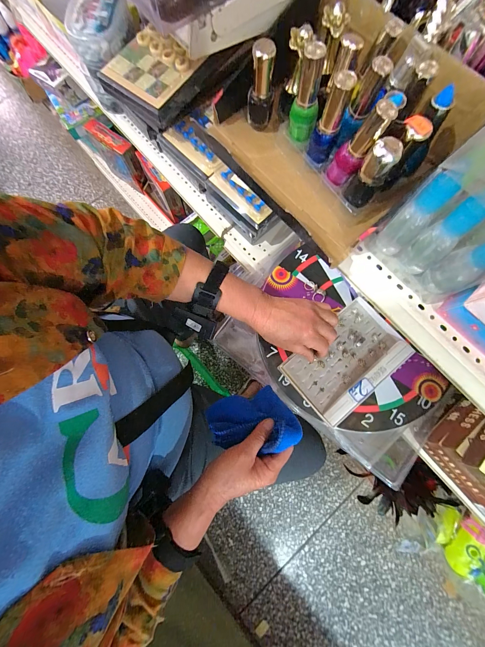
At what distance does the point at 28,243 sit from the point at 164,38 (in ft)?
1.574

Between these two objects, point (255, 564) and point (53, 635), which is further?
point (255, 564)

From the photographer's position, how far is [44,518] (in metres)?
0.185

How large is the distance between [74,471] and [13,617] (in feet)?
0.266

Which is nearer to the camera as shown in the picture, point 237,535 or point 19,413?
point 19,413

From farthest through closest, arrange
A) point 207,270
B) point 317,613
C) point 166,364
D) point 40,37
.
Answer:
point 317,613, point 40,37, point 166,364, point 207,270

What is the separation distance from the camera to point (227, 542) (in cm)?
88.4

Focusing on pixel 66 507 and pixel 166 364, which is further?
pixel 166 364

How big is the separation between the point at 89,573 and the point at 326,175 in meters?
0.420

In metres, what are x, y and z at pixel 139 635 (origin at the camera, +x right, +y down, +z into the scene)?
(-0.108, 0.328, 0.266)

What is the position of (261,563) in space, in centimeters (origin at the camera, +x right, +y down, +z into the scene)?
(6.5, 82.6, 87.1)

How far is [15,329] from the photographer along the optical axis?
0.637ft

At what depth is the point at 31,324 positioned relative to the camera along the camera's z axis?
0.676 feet

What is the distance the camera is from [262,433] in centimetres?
33.3

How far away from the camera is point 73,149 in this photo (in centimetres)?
121.9

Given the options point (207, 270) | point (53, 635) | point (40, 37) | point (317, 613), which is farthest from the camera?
point (317, 613)

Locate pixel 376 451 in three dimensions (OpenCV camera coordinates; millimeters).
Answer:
(221, 211, 418)

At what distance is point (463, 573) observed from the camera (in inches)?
24.18

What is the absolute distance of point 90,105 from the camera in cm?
87.5

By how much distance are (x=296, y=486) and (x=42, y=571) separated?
92.7 cm

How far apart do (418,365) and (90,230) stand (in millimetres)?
518

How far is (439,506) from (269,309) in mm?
706

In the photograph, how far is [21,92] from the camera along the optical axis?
51.60 inches
